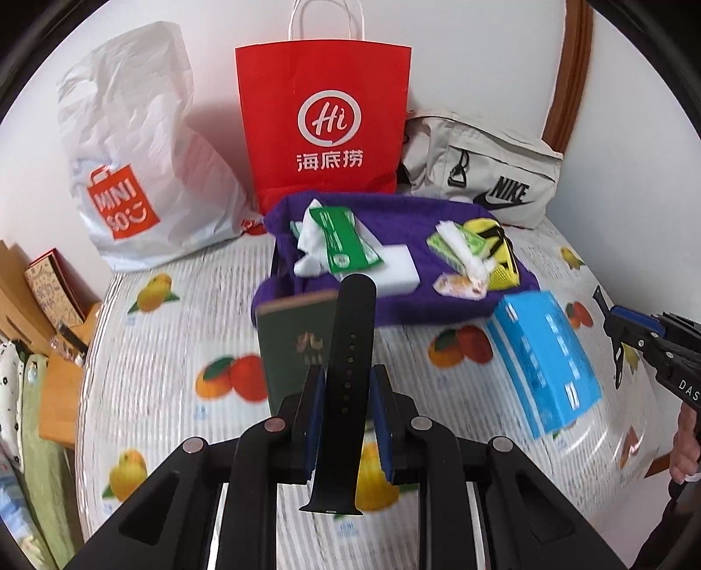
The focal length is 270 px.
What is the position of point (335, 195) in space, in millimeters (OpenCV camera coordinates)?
(-17, -166, 387)

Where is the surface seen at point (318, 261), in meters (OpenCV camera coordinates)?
(-0.032, -0.049, 0.307)

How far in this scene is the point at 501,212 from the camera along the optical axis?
41.4cm

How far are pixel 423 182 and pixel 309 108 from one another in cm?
23.3

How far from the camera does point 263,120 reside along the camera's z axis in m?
0.278

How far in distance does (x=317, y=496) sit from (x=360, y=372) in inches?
2.50

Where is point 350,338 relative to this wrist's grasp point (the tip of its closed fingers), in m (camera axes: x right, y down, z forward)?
(0.002, -0.017, 0.005)

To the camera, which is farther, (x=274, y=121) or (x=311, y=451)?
(x=274, y=121)

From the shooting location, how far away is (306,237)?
30.8 centimetres

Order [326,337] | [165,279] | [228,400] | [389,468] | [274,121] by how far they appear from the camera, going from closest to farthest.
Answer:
1. [389,468]
2. [326,337]
3. [228,400]
4. [274,121]
5. [165,279]

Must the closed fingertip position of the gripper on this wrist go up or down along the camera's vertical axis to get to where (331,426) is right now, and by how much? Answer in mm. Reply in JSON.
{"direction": "down", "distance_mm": 21}

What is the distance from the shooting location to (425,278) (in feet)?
1.093

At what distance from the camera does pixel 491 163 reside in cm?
35.3

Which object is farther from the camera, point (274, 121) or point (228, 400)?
point (274, 121)

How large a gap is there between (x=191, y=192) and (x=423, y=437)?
0.329m

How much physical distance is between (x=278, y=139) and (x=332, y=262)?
19.9 centimetres

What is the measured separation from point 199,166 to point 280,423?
0.317 m

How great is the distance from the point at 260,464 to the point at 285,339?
151 millimetres

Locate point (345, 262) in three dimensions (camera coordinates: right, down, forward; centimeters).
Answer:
(-0.1, -4.3, 27.4)

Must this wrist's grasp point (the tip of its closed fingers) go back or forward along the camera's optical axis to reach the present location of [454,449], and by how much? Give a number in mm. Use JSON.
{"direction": "back", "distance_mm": 64}

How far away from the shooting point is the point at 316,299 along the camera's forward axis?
233 millimetres

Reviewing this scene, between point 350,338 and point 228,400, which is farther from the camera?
point 228,400

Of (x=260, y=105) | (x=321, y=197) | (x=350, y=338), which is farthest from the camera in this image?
(x=321, y=197)

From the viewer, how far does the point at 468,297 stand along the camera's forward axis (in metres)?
0.278

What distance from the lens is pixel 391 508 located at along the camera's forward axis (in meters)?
0.181

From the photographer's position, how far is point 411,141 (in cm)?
38.4

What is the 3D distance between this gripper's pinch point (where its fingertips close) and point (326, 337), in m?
0.083
